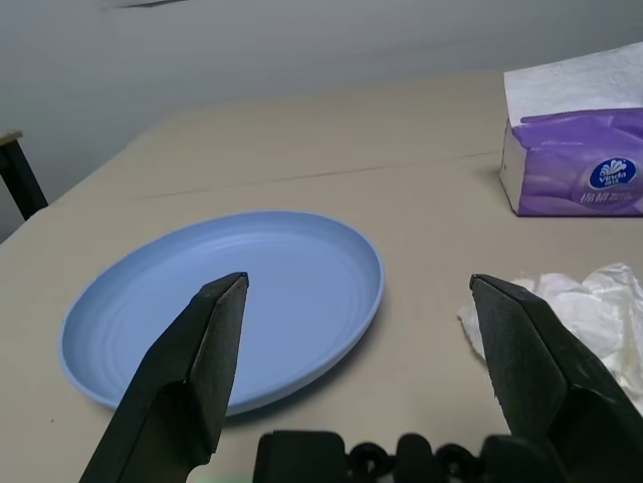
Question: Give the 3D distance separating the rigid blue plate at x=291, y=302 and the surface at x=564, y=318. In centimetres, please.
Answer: 14.4

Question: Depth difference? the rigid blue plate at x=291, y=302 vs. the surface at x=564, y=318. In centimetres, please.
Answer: 8.4

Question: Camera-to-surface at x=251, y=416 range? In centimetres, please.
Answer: 18.3

